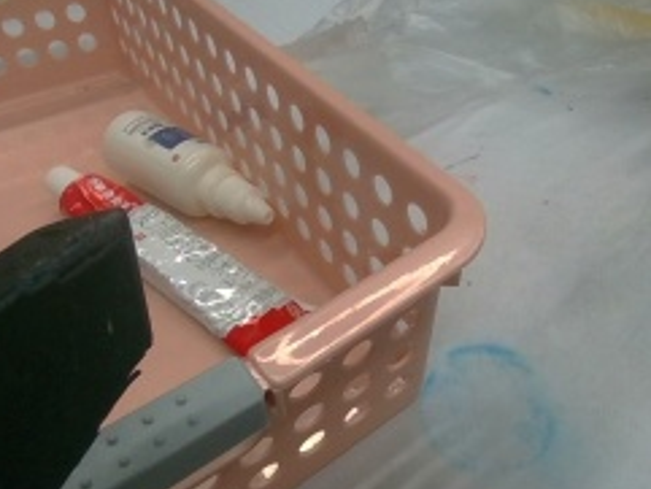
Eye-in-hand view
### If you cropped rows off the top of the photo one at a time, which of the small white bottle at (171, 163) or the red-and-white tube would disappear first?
the small white bottle

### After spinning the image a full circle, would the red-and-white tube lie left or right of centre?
left

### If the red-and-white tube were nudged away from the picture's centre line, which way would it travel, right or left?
left

